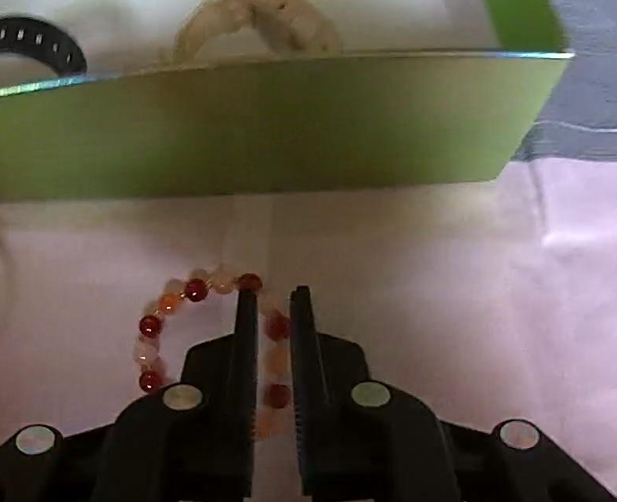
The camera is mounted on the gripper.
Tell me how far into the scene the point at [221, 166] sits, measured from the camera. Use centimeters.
15.2
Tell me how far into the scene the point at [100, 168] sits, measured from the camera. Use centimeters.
14.8
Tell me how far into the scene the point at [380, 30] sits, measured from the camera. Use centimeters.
19.7
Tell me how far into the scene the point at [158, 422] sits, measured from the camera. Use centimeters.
7.4
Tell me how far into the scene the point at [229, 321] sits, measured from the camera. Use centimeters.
15.8
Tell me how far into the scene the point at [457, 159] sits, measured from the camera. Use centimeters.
15.4
